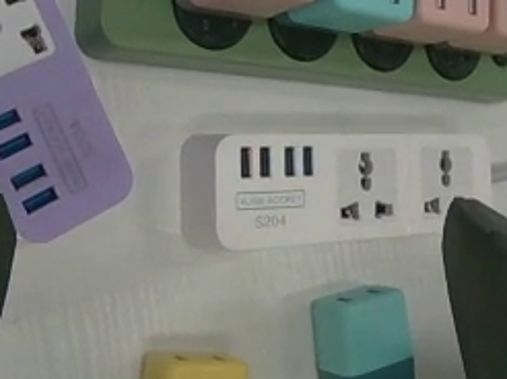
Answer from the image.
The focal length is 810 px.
Query: If I flick the green power strip at [128, 17] sideways toward whichever left-or-right border of the image is closest, does it go left or right?
a. left
b. right
Result: a
Query: If the wrist camera were rolled a half turn about its viewing axis before the shot, which side of the white power strip at [256, 192] would the green power strip at [128, 17] appear on, left or right?
a. left
b. right
Result: b
Query: Reading the photo row by row from the bottom, which of the white power strip at [256, 192] or the green power strip at [128, 17] would you reach first?
a. the white power strip
b. the green power strip
Result: a
